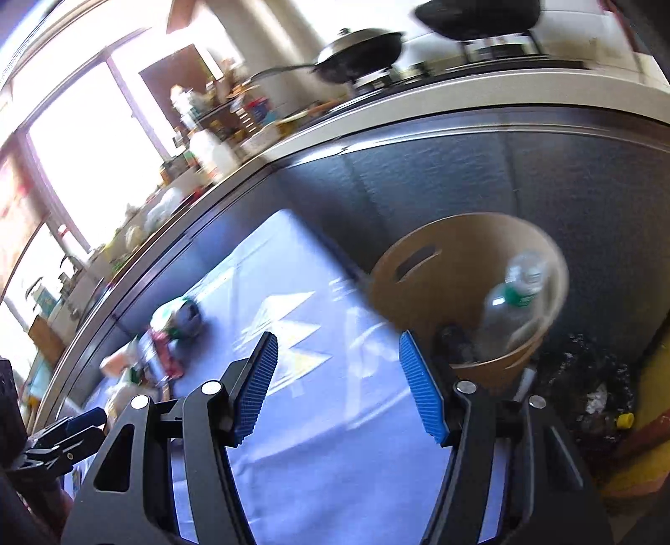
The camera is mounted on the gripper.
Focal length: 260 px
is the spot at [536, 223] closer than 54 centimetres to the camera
yes

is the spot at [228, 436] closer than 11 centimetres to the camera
yes

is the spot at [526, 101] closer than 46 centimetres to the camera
yes

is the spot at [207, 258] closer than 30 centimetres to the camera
no

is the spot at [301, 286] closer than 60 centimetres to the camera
yes

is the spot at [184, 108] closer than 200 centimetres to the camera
yes

